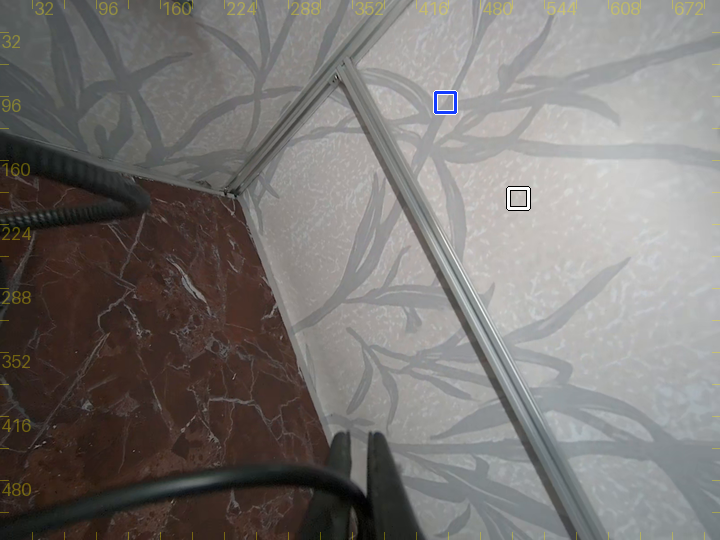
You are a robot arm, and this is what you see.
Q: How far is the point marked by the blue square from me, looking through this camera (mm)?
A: 548 millimetres
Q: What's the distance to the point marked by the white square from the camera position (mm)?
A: 490 millimetres
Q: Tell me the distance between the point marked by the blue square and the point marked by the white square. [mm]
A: 207 millimetres
